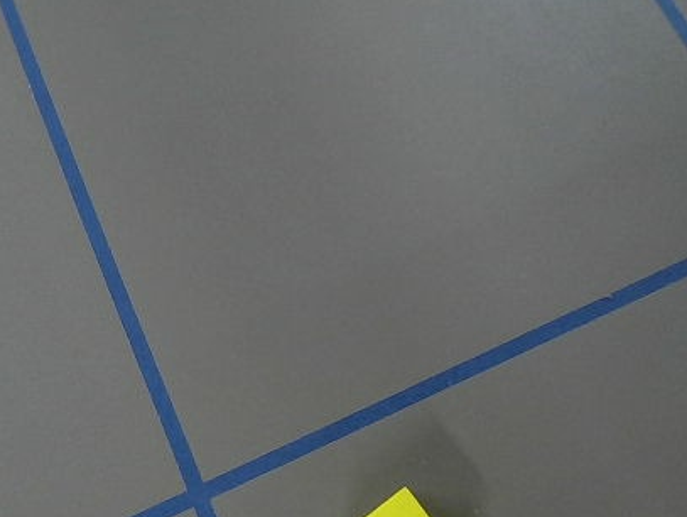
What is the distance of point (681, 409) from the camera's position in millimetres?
448

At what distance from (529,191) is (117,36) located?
296 millimetres

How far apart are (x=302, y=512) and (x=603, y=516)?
0.553ft

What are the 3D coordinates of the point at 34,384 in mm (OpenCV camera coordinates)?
(-187, 76, 469)

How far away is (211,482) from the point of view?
446 millimetres

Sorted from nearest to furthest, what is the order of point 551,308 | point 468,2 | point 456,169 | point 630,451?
point 630,451
point 551,308
point 456,169
point 468,2

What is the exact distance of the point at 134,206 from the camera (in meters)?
0.503

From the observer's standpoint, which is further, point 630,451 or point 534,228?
point 534,228

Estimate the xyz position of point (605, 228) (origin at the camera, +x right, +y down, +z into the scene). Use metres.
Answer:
(0.161, -0.018, 0.484)

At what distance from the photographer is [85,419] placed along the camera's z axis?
1.511 feet

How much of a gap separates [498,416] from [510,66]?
22.9 cm

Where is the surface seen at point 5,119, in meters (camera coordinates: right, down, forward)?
(-0.225, -0.093, 0.527)

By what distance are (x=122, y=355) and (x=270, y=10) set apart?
25.3 cm

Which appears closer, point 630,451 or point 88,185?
point 630,451

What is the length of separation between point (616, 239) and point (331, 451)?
216 millimetres

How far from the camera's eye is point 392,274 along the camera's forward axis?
0.481 m

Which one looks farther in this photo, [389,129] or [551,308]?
[389,129]

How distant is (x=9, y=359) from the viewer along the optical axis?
18.69 inches

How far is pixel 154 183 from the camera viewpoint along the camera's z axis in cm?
50.8

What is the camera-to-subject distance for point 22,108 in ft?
1.736

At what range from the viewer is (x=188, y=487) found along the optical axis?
445mm

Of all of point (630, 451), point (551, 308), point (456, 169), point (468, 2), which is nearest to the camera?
point (630, 451)

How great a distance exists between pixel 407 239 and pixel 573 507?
184 millimetres
